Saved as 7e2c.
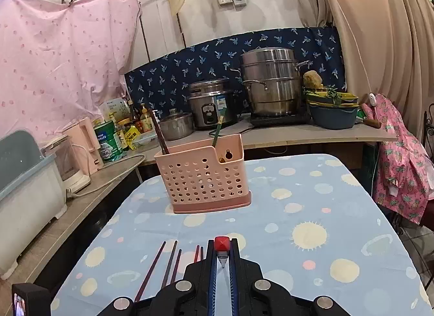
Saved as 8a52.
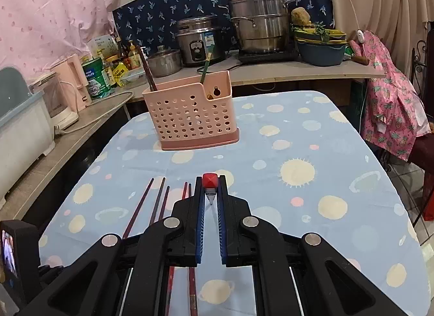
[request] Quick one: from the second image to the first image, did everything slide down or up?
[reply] Down
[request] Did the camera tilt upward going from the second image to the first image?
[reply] Yes
